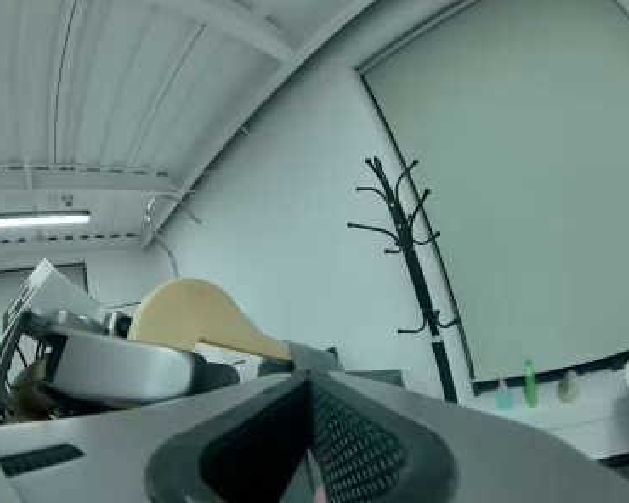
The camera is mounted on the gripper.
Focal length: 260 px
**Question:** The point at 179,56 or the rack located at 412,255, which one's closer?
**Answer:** The rack located at 412,255

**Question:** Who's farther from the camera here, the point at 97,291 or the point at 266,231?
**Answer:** The point at 97,291

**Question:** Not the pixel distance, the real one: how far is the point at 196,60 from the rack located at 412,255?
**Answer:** Around 1.72 m

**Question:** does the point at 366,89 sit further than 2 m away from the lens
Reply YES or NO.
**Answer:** NO

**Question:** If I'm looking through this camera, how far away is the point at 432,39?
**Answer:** Around 1.13 m

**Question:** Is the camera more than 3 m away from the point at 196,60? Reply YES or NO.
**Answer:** NO

